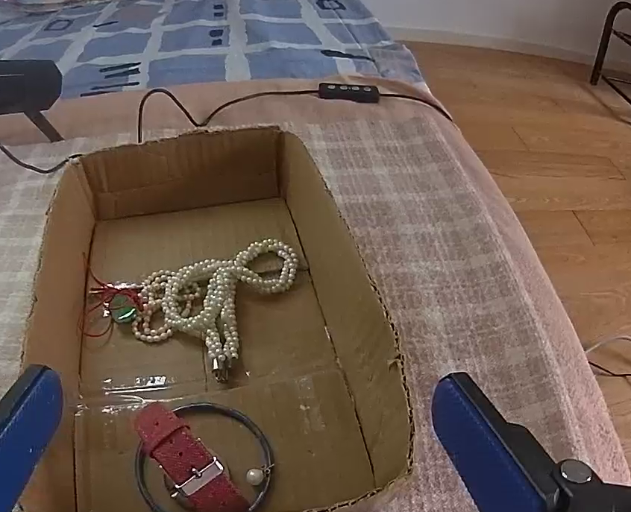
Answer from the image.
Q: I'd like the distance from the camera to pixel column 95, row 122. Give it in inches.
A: 17.6 inches.
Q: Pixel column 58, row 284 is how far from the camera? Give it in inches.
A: 9.5 inches.
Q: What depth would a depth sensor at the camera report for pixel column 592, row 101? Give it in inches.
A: 53.9 inches.
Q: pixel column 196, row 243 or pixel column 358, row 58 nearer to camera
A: Pixel column 196, row 243.
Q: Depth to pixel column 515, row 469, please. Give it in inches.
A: 2.9 inches.
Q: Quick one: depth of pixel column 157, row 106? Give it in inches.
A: 18.5 inches.
